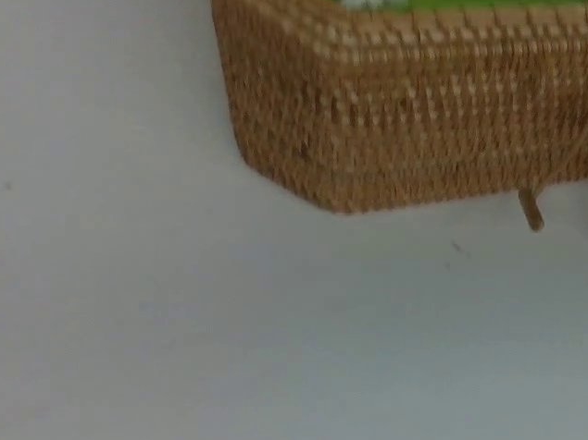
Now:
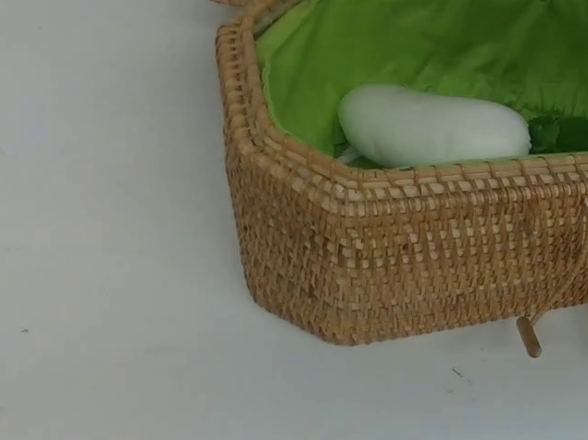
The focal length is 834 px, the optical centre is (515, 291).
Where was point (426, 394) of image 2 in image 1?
[422, 263]
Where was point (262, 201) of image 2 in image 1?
[250, 46]
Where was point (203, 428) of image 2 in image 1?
[191, 289]
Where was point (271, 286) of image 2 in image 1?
[262, 144]
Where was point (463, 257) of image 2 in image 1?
[464, 118]
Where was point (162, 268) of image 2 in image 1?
[145, 123]
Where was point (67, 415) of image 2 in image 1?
[49, 271]
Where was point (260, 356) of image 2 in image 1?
[250, 218]
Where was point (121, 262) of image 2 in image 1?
[101, 116]
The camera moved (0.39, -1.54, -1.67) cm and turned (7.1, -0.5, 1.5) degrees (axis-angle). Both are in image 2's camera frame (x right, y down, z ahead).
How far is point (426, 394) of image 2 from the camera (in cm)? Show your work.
Match in image 1: (422, 263)
Lens distortion: small
Corrected for the turn = (422, 263) rotated by (-7.1, 0.5, -1.5) degrees = (430, 369)
Parallax in y = 369 - 394 = -25 px
Pixels from centre = 369 - 291 = 78 px
Depth = (focal length * move down - pixels from centre * move ahead) / parallax = (834 * (-1.54) - 78 * (-1.67)) / (-25) = (-1284.36 - (-130.26)) / (-25) = -1154.1 / (-25) = 46.2 cm
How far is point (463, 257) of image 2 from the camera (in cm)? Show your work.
Match in image 1: (464, 118)
Lens distortion: small
Corrected for the turn = (464, 118) rotated by (-7.1, 0.5, -1.5) degrees = (469, 225)
Parallax in y = 225 - 257 = -32 px
Pixels from centre = 225 - 291 = -66 px
Depth = (focal length * move down - pixels from centre * move ahead) / parallax = (834 * (-1.54) - (-66) * (-1.67)) / (-32) = (-1284.36 - 110.22) / (-32) = -1394.58 / (-32) = 43.6 cm
